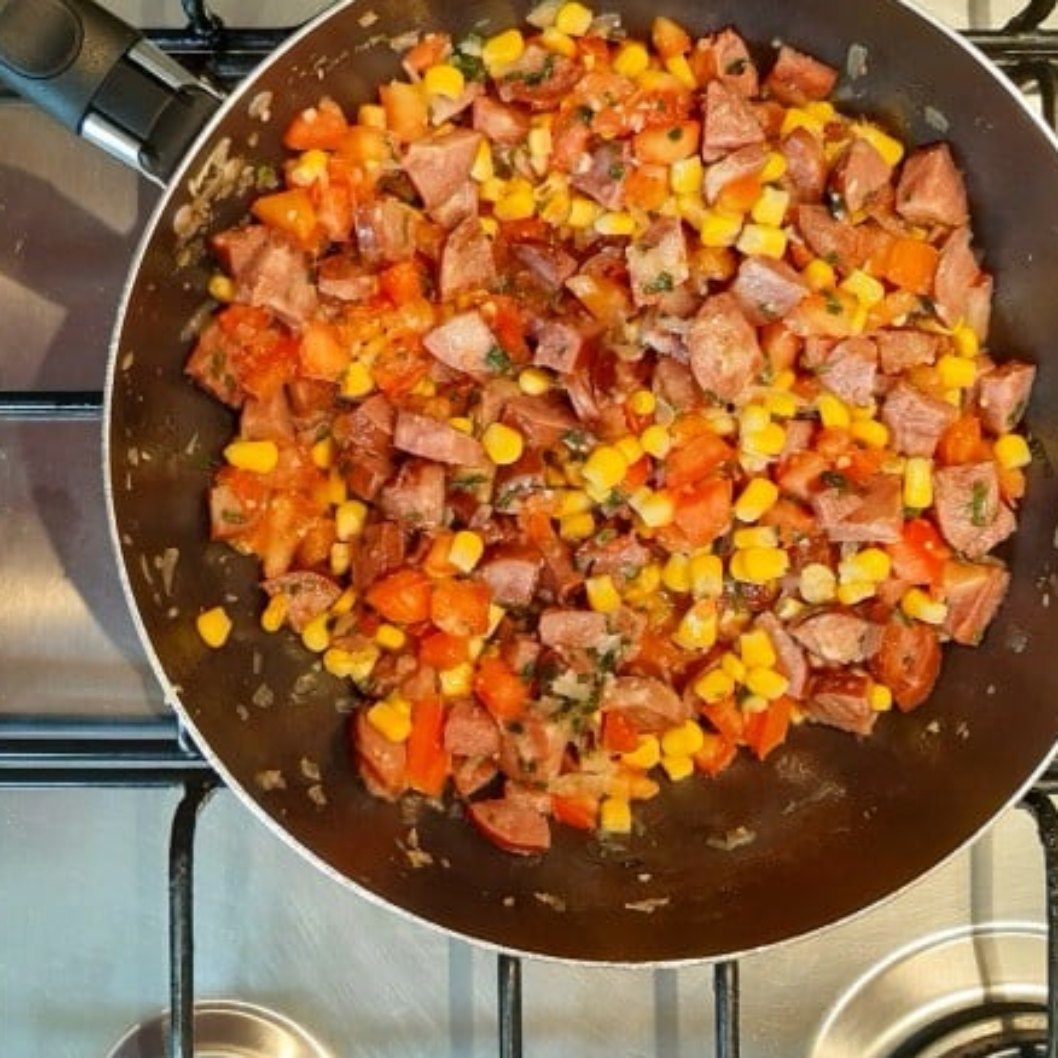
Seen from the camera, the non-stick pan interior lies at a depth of 21.9 inches.
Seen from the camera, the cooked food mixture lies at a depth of 21.1 inches.
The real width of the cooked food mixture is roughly 8.5 inches.
